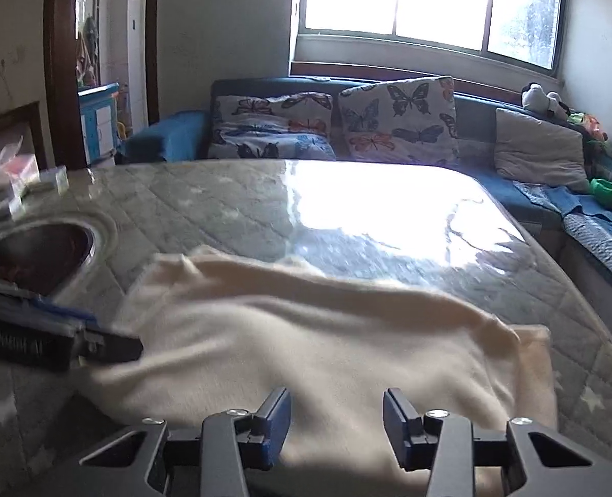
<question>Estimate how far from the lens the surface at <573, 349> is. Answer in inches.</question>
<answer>9.4 in</answer>
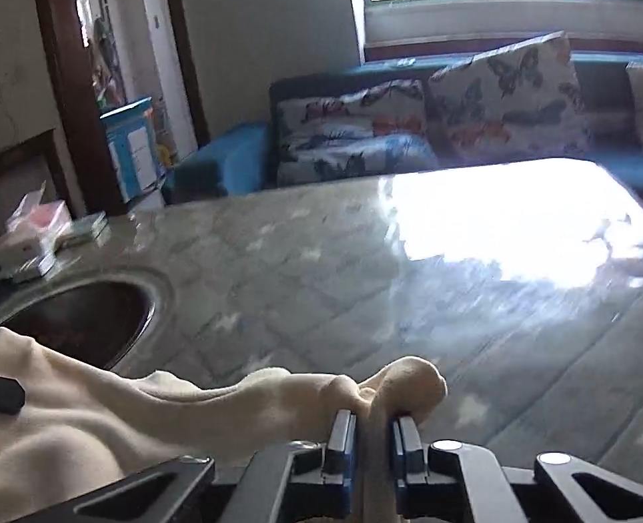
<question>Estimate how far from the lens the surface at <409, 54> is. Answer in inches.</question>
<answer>91.2 in</answer>
